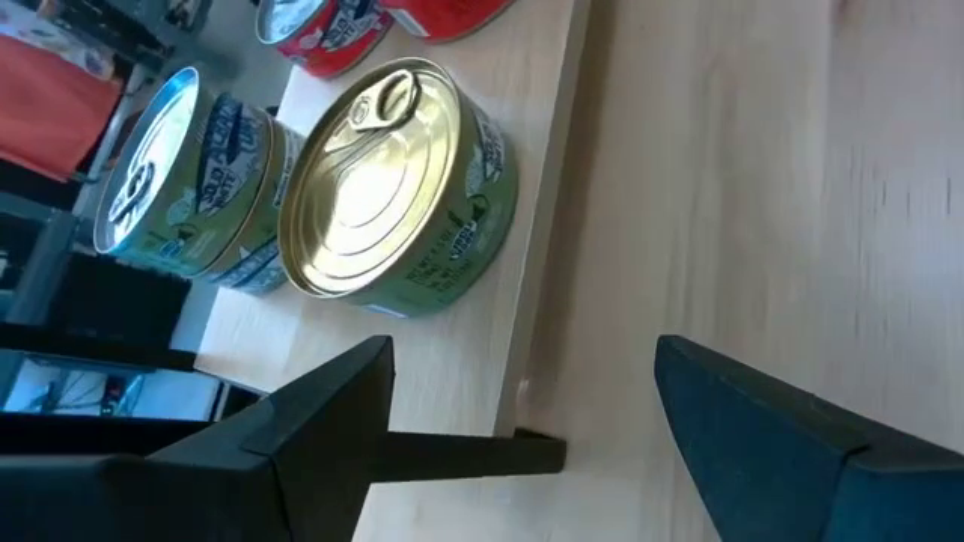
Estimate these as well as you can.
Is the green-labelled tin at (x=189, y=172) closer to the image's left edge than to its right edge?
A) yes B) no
A

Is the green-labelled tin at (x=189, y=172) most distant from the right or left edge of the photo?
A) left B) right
B

